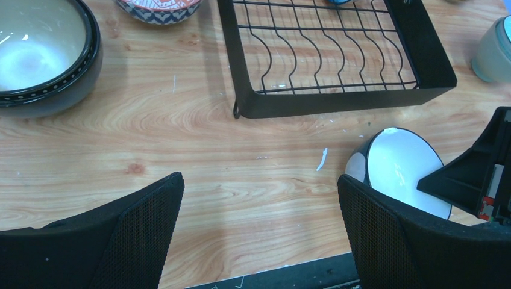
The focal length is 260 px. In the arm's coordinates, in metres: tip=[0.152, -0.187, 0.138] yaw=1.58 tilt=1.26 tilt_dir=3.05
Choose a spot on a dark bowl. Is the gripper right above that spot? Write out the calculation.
Dark bowl: at (64, 43)
Spot straight below the gripper: (220, 209)
Offset right in the picture ≈ -0.160 m
Offset up in the picture ≈ 0.131 m
Picture right, in the arm's axes = (cos(yaw), sin(yaw)) = (cos(1.58), sin(1.58)) = (-0.009, 1.000)
Picture up, in the arm's axes = (-sin(yaw), cos(yaw)) = (-1.000, -0.009)
Move = offset right × picture right + offset up × picture up = -0.160 × (-0.009, 1.000) + 0.131 × (-1.000, -0.009) = (-0.130, -0.161) m
Goal = tip + move = (0.152, -0.187) + (-0.130, -0.161) = (0.022, -0.348) m
Distance to move = √((-0.130)² + (-0.161)²) = 0.207 m
Lined up (within 0.02 m)? 0.207 ≥ 0.02, so no
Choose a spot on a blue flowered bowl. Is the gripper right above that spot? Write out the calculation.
Blue flowered bowl: at (166, 13)
Spot straight below the gripper: (220, 209)
Offset right in the picture ≈ -0.080 m
Offset up in the picture ≈ 0.187 m
Picture right, in the arm's axes = (cos(yaw), sin(yaw)) = (cos(1.58), sin(1.58)) = (-0.009, 1.000)
Picture up, in the arm's axes = (-sin(yaw), cos(yaw)) = (-1.000, -0.009)
Move = offset right × picture right + offset up × picture up = -0.080 × (-0.009, 1.000) + 0.187 × (-1.000, -0.009) = (-0.186, -0.082) m
Goal = tip + move = (0.152, -0.187) + (-0.186, -0.082) = (-0.034, -0.269) m
Distance to move = √((-0.186)² + (-0.082)²) = 0.203 m
Lined up (within 0.02 m)? 0.203 ≥ 0.02, so no
